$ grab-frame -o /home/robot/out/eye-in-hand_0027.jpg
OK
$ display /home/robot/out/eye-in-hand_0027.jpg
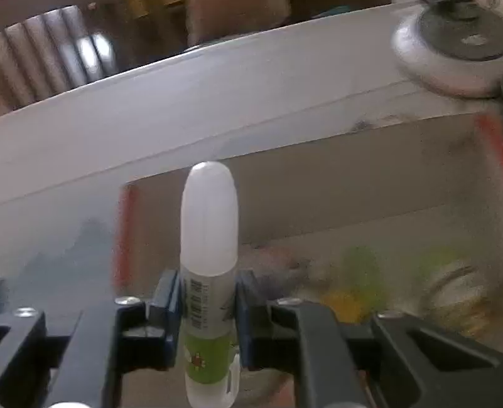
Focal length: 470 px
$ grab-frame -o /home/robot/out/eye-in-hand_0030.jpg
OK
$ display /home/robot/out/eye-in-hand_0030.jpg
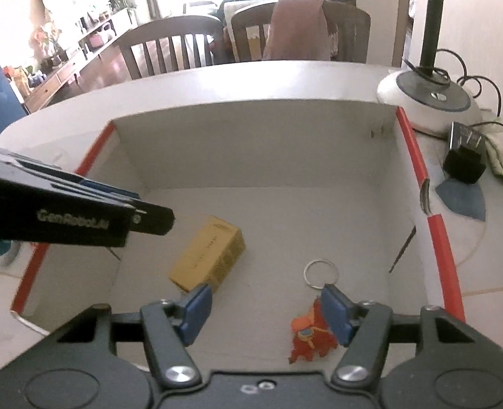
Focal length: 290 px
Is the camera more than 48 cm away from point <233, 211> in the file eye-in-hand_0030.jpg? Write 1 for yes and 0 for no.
0
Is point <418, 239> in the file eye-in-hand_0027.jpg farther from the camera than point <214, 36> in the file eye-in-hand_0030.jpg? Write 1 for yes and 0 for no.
0
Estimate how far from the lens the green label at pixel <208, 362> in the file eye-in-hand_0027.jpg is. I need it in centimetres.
approx. 12.4 cm
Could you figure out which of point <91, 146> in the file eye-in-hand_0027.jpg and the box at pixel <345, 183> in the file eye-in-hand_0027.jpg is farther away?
point <91, 146> in the file eye-in-hand_0027.jpg
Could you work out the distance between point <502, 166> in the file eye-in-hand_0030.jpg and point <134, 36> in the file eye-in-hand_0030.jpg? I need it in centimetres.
approx. 112.3 cm
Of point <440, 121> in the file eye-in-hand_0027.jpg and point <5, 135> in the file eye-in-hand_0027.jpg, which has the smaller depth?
point <440, 121> in the file eye-in-hand_0027.jpg
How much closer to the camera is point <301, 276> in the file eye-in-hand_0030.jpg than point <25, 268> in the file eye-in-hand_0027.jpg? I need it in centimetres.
19.5 cm
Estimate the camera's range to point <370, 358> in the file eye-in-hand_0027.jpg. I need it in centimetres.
approx. 8.8 cm
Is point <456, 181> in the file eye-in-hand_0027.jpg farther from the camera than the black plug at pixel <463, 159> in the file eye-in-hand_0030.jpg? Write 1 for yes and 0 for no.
1
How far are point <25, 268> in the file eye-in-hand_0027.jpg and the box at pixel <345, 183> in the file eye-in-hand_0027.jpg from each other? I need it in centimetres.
approx. 32.4 cm
